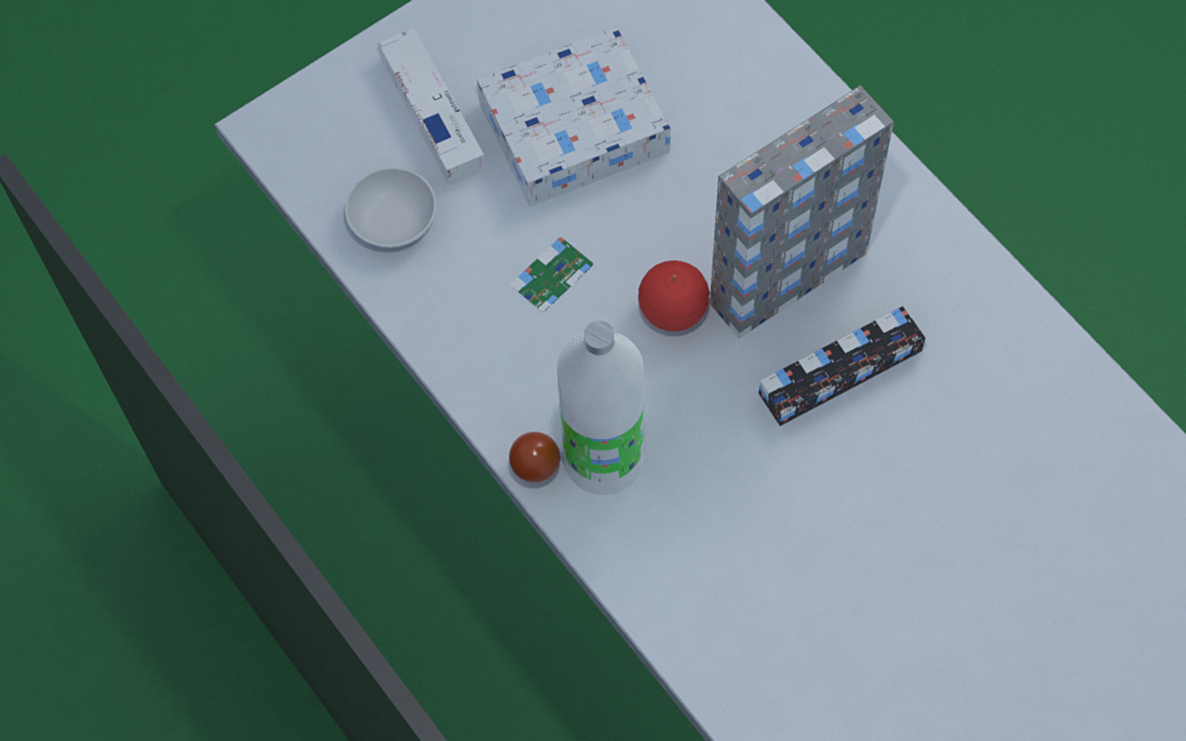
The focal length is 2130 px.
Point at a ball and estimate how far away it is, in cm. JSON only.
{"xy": [534, 457], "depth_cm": 230.3}
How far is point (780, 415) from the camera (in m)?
2.347
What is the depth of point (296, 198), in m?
2.508
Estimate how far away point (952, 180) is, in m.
3.403
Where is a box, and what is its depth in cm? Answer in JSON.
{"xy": [574, 116], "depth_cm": 248.4}
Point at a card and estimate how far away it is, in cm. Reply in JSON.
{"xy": [551, 274], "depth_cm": 245.8}
